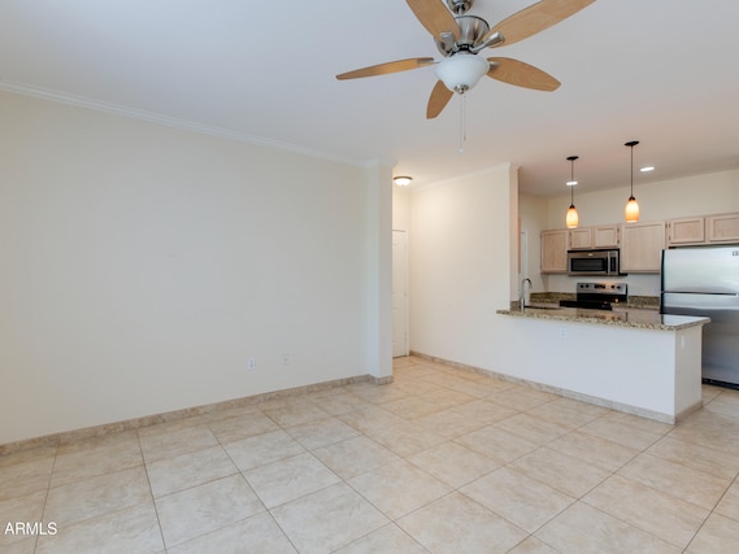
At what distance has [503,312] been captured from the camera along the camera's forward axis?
4802 millimetres

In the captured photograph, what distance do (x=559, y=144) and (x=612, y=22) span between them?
2061 mm

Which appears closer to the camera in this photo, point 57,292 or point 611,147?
point 57,292

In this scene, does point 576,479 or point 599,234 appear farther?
point 599,234

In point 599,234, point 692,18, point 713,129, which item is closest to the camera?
point 692,18

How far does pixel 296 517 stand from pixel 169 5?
2919 mm

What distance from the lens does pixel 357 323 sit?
15.9 ft

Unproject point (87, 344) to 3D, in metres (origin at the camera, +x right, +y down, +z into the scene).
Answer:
(-2.35, 0.57, 3.24)

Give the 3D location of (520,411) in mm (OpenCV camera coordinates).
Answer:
(1530, 1369, 3793)

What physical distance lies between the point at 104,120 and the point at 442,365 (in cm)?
494

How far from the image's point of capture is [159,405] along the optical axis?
11.7 ft

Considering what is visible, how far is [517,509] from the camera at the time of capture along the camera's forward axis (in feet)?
7.32

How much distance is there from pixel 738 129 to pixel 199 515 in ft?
18.0

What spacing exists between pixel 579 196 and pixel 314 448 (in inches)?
239

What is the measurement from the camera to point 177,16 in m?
2.14

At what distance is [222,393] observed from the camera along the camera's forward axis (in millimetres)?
3891

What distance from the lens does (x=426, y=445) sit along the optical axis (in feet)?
10.0

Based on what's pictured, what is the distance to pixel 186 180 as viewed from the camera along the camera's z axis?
12.1 ft

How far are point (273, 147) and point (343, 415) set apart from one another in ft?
9.64

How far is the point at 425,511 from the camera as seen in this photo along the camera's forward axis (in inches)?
87.1

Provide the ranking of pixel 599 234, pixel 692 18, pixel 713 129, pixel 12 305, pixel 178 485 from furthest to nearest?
pixel 599 234 → pixel 713 129 → pixel 12 305 → pixel 178 485 → pixel 692 18

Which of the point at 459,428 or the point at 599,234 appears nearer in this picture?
the point at 459,428

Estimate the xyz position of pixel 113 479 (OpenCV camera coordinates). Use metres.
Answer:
(-1.73, 1.37, 2.61)
